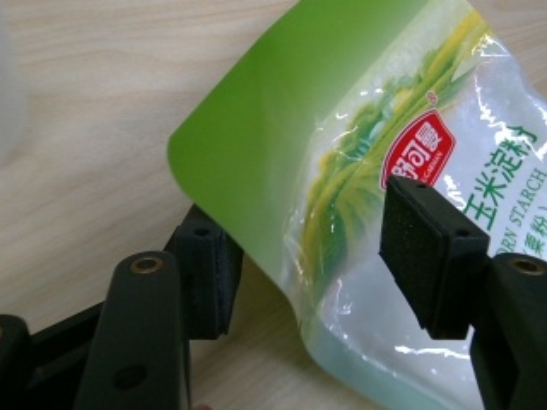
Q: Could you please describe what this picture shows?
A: A black two-fingered gripper is positioned around a green and clear bag of corn starch lying on a pale wooden surface.
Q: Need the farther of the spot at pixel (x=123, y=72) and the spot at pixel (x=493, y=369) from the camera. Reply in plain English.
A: Probably the spot at pixel (x=123, y=72).
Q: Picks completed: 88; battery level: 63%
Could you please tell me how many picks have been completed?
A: 88 picks
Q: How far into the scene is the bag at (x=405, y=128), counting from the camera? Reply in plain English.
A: Depth: 13.2 centimetres.
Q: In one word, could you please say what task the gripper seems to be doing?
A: Grasping
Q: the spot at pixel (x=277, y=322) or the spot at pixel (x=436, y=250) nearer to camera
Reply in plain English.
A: Pretty sure it's the spot at pixel (x=436, y=250).
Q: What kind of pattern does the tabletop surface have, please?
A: Light wood grain
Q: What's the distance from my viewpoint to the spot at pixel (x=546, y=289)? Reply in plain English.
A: Approximately 6.4 centimetres.
